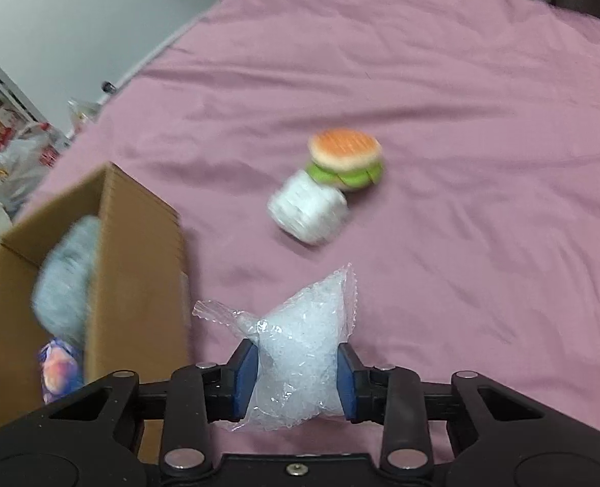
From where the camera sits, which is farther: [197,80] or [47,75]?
[47,75]

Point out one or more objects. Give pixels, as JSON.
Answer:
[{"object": "crinkly clear bag", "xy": [301, 344]}]

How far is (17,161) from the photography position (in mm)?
1065

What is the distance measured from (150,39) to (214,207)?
137.3 cm

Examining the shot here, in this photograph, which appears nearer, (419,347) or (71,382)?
(419,347)

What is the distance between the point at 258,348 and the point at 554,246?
0.632 ft

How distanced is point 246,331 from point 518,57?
14.03 inches

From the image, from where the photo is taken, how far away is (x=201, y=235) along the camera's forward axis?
29.2 cm

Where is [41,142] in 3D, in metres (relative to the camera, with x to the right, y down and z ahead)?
(-0.967, -0.390, 1.151)

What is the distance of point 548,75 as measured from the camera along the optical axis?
0.277 meters

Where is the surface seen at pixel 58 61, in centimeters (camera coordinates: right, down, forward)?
(-84.8, -65.6, 103.6)

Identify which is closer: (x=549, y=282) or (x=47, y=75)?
(x=549, y=282)

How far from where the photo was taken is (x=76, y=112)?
3.538 feet

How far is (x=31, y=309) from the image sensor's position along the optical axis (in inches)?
10.45

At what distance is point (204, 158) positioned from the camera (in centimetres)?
32.7

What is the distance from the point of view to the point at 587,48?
27.2cm

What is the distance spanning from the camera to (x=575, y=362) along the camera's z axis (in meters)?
0.167

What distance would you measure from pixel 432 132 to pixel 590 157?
0.133 metres
